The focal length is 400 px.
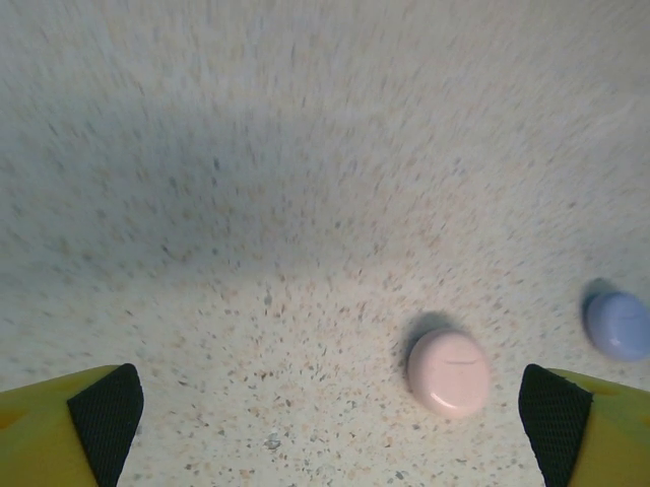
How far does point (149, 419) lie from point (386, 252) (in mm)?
157

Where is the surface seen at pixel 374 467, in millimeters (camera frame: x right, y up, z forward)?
(26, -120, 209)

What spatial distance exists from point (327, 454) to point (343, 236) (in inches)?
4.72

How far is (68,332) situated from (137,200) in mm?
72

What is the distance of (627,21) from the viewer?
41.9cm

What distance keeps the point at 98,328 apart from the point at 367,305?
141mm

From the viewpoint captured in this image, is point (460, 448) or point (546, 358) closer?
point (460, 448)

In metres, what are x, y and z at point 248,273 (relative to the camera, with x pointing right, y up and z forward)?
(-0.042, -0.017, 0.217)

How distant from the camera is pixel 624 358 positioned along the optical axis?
10.55 inches

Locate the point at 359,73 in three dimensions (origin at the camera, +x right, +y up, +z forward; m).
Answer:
(0.024, 0.121, 0.282)

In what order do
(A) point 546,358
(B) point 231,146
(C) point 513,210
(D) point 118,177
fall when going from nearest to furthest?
(D) point 118,177, (B) point 231,146, (A) point 546,358, (C) point 513,210

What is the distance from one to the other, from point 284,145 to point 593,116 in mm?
296

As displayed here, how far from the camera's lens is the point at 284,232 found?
230 mm

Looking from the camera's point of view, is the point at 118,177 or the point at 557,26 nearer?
the point at 118,177

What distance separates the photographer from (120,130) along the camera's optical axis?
0.217 m

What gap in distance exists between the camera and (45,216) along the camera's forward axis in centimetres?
19.3

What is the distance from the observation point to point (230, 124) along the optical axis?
0.783 feet

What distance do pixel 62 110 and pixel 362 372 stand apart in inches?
8.54

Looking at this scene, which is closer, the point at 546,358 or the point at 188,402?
the point at 188,402

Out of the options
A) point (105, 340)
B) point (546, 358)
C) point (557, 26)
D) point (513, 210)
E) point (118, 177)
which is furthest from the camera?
point (557, 26)

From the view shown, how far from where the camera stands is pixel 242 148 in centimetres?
23.7

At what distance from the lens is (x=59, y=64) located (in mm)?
216

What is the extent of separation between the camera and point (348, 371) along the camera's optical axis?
21.9 centimetres
